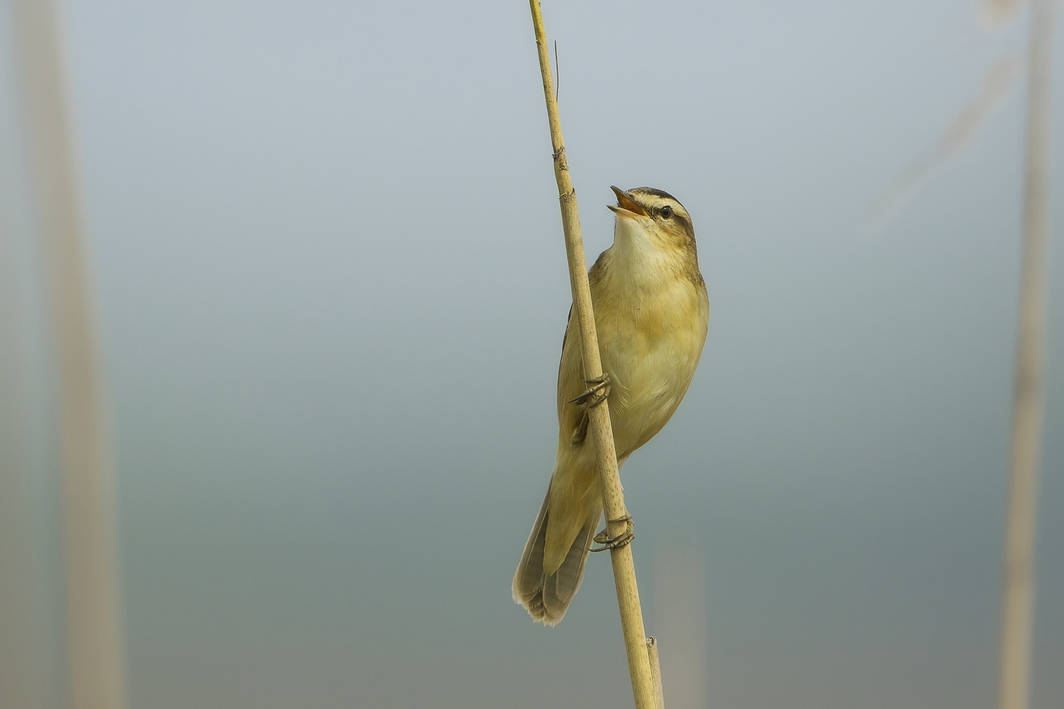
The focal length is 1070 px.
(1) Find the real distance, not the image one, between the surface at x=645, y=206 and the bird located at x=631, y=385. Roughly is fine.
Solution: 4 centimetres
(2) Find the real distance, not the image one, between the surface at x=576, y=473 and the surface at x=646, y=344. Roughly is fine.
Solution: 4 centimetres
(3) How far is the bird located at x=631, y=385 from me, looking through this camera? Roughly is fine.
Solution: 26 centimetres
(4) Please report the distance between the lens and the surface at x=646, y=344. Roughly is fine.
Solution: 25 centimetres
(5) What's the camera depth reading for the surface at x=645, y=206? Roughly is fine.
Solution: 25 centimetres
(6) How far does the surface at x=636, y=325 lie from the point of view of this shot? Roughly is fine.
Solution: 25 centimetres
